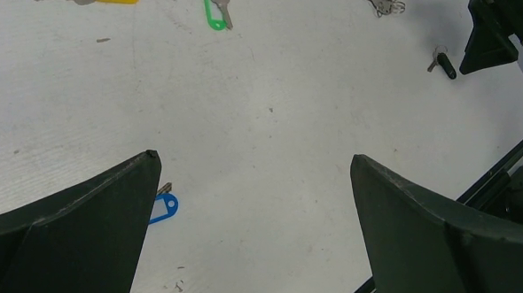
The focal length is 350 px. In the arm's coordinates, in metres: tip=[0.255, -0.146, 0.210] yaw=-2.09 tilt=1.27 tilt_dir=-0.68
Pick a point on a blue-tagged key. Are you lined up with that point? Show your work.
Blue-tagged key: pixel (165, 207)
Where the gripper would land, going straight down: (162, 203)
Gap right in the picture: about 0.003 m
Gap up in the picture: about -0.004 m
Picture right, in the arm's axes = (cos(yaw), sin(yaw)) = (cos(-2.09), sin(-2.09)) = (-0.496, -0.868)
Picture up, in the arm's axes = (-sin(yaw), cos(yaw)) = (0.868, -0.496)
Move = gap right * picture right + gap up * picture up = 0.003 * (-0.496, -0.868) + (-0.004) * (0.868, -0.496) = (-0.005, -0.001) m
New position = tip + move = (0.255, -0.146) + (-0.005, -0.001) = (0.250, -0.147) m
Length of the move = sqrt((-0.005)^2 + (-0.001)^2) = 0.005 m
Lined up (within 0.02 m)? 0.005 < 0.02, so yes
